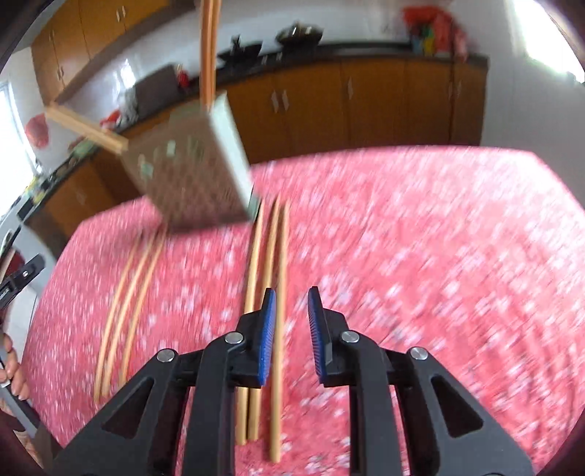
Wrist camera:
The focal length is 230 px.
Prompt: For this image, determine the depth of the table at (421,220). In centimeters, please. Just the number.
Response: 22.0

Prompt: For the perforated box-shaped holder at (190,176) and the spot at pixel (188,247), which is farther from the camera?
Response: spot at pixel (188,247)

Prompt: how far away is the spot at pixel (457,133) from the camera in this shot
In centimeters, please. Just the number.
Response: 121.1

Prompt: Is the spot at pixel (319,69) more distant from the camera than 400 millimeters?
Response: yes

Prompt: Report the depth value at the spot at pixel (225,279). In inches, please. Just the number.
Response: 8.6

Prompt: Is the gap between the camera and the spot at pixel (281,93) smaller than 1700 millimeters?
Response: yes

